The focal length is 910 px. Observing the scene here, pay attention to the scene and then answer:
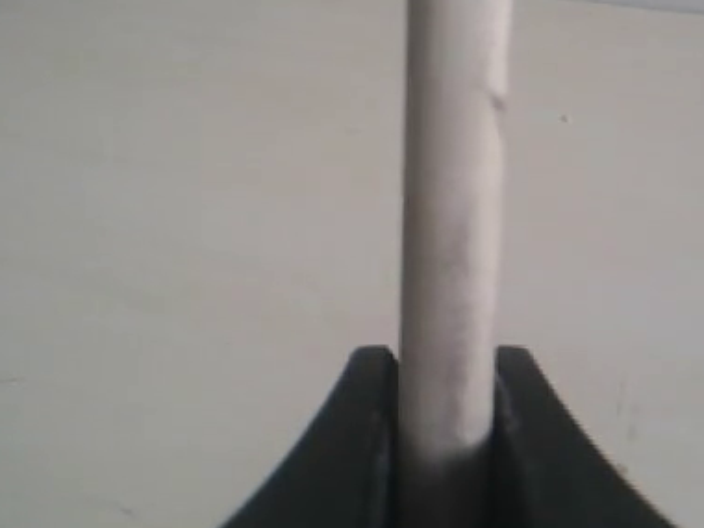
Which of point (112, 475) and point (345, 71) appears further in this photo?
point (345, 71)

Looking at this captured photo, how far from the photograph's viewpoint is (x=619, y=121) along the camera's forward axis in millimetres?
419

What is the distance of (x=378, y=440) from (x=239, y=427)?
0.749 feet

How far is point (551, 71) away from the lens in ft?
1.494

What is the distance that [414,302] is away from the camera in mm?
90

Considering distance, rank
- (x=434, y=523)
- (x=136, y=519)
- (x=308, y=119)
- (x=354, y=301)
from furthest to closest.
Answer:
(x=308, y=119) → (x=354, y=301) → (x=136, y=519) → (x=434, y=523)

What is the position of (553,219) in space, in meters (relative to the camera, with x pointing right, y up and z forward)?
(0.083, 0.018, 0.373)

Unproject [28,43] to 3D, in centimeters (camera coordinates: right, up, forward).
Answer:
(-18.0, 12.4, 52.1)

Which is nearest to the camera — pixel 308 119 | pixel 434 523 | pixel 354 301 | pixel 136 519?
pixel 434 523

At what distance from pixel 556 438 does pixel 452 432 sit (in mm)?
10

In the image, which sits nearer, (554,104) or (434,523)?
(434,523)

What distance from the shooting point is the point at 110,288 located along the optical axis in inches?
14.61

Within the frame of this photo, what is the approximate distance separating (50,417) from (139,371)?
3.1 centimetres

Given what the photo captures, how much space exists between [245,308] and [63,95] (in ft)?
0.635

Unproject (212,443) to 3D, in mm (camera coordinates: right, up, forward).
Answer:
(-45, -58, 312)

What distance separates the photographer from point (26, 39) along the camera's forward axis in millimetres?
525

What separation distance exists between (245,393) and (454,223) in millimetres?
248

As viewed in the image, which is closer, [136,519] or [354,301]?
[136,519]

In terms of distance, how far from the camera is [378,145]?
42.2cm

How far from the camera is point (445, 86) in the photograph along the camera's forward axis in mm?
81

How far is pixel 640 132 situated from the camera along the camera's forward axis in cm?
41.1

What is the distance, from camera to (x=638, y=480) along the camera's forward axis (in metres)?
0.284

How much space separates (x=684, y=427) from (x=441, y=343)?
232mm
